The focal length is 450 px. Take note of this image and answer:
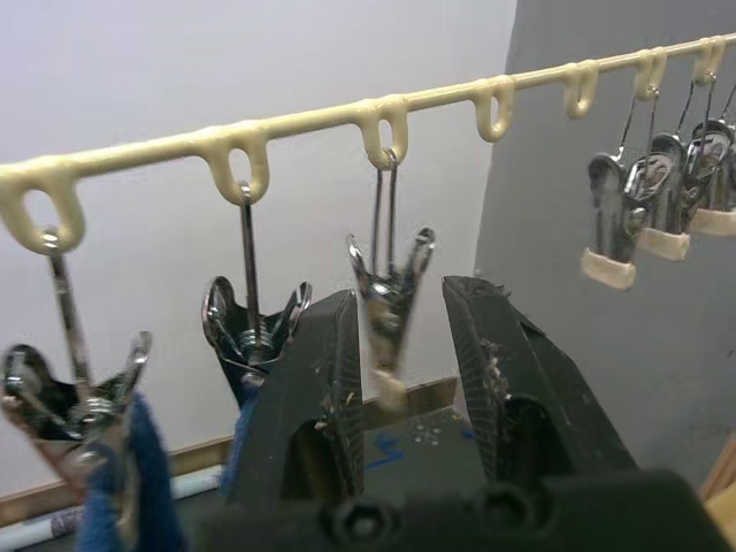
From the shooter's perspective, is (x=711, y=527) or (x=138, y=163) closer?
(x=711, y=527)

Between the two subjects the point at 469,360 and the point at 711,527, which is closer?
the point at 711,527

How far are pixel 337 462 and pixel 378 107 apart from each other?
0.356ft

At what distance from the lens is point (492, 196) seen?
2.744 feet

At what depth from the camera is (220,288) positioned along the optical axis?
147 mm

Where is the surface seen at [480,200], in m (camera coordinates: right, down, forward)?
(0.211, -0.133, 0.862)

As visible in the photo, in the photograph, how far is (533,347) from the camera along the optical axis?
73mm

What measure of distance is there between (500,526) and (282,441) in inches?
1.18

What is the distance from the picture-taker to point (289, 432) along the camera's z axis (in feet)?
0.208

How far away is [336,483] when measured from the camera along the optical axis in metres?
0.069

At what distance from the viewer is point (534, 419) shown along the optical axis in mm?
65

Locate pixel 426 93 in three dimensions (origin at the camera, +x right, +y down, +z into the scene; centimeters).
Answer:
(1.9, -5.9, 15.1)

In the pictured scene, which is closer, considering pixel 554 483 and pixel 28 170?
pixel 554 483

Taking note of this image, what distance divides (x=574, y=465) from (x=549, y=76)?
0.159 meters

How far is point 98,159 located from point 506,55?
31.48 inches

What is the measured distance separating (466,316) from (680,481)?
0.129 ft

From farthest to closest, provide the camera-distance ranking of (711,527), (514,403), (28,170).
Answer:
(28,170) > (514,403) > (711,527)

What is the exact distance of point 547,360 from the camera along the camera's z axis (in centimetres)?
7.1

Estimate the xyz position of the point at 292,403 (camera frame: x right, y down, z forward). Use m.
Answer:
(-0.011, 0.020, 0.068)

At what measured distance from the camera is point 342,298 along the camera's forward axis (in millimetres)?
96

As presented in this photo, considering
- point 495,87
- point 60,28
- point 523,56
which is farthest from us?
point 523,56

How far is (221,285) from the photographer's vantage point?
0.485 feet

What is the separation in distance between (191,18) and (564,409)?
2.158 feet
